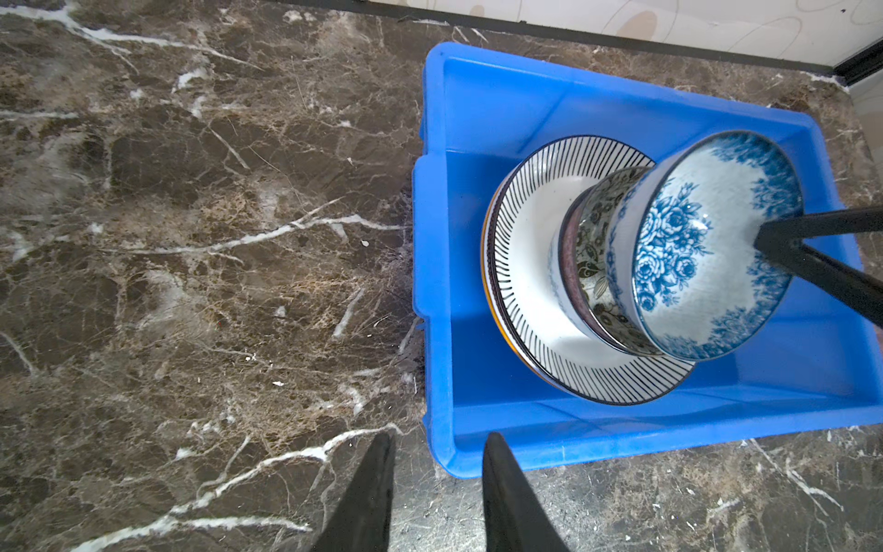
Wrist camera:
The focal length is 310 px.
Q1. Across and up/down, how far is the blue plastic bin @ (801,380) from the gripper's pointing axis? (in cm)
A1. Right by 32.9 centimetres, down by 11.5 centimetres.

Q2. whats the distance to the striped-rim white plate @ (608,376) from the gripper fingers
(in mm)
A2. Approx. 202 millimetres.

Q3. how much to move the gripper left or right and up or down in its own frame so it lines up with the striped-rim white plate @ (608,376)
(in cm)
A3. Right by 13.7 centimetres, down by 8.7 centimetres.

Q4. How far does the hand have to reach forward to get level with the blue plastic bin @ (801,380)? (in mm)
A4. Approx. 143 millimetres.

